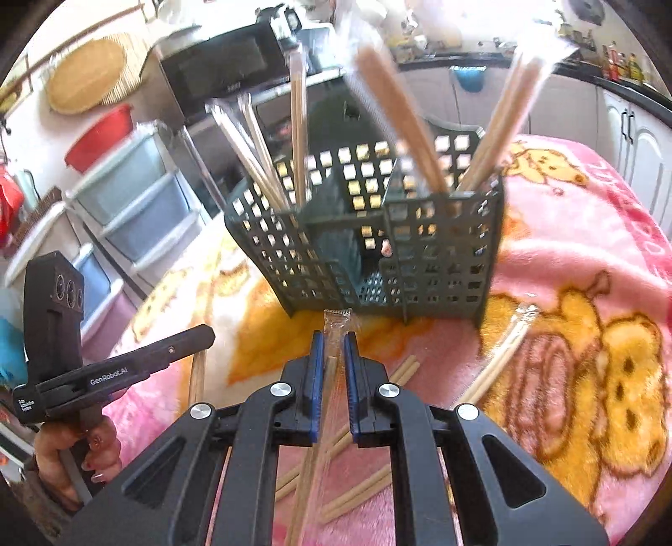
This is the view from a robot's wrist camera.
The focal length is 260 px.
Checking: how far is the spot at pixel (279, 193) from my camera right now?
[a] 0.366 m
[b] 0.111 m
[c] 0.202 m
c

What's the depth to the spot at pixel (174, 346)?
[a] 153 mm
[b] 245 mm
a

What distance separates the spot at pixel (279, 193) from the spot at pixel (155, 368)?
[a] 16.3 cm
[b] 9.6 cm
a

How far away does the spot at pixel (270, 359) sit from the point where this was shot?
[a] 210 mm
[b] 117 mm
a

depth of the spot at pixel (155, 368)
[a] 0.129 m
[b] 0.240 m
a

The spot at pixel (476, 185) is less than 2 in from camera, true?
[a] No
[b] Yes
a

